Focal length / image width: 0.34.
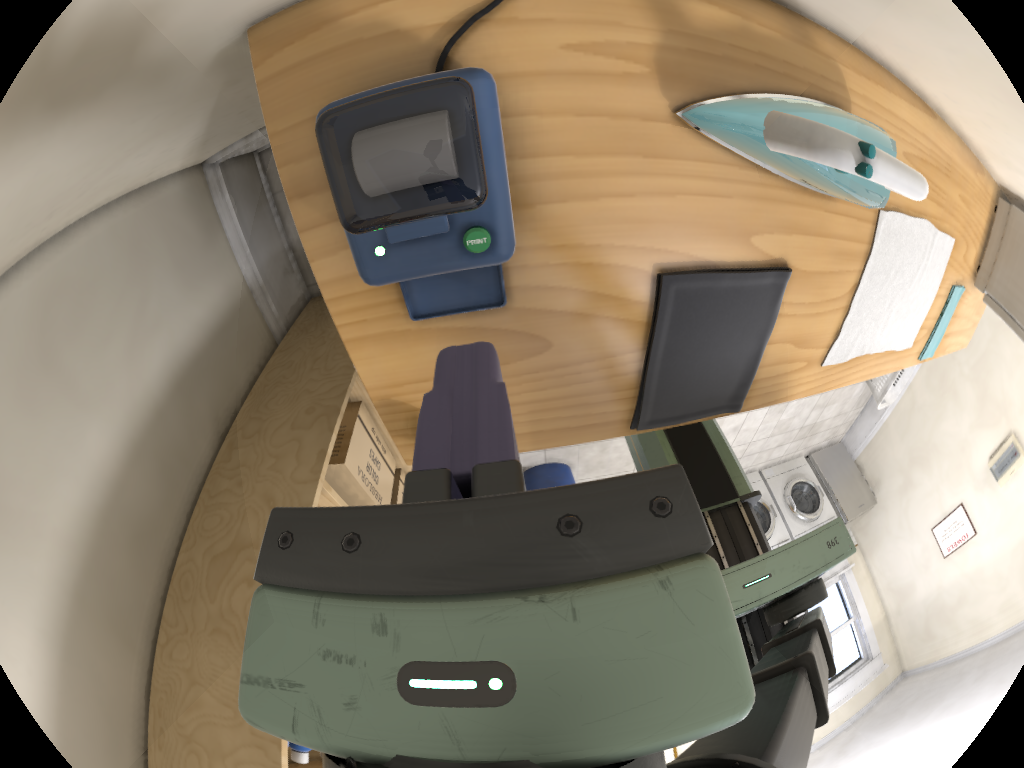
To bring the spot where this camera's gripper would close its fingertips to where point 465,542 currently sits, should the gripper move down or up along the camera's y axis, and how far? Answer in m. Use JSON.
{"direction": "down", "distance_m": 0.029}

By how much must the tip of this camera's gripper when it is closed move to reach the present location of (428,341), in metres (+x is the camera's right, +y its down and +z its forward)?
(-0.077, -0.046, 0.244)

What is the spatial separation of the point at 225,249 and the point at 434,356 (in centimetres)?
90.8

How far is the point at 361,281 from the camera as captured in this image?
0.318m

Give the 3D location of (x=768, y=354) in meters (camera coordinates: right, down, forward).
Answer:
(0.386, -0.044, 0.431)

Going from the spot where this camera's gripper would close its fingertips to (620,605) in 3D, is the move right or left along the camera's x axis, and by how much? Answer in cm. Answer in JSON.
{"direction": "right", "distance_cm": 3.1}

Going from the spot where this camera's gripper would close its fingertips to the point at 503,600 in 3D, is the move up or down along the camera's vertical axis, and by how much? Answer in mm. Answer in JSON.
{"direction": "down", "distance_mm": 36}

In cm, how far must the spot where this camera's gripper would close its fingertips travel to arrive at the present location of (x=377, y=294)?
25.0

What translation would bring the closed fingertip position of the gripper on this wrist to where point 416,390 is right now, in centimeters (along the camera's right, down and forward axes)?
(-10.3, 0.8, 29.0)

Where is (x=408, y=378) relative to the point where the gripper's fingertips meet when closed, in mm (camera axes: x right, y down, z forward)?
(-110, -7, 276)

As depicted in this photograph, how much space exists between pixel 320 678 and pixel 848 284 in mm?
663

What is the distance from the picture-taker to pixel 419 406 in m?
0.439

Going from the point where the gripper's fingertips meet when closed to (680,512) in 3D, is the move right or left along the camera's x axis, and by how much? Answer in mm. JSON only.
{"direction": "right", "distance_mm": 45}

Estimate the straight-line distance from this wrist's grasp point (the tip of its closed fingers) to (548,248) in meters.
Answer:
0.229

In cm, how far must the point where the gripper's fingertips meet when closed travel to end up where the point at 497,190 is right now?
15.1

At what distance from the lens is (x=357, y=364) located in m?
0.385

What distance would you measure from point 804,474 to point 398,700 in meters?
3.723

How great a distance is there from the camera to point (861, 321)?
393 mm

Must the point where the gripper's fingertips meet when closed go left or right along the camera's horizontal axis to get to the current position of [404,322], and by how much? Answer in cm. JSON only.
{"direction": "left", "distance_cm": 10.0}

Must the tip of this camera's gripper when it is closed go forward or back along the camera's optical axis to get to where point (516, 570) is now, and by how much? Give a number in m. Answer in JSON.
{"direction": "back", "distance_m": 0.076}
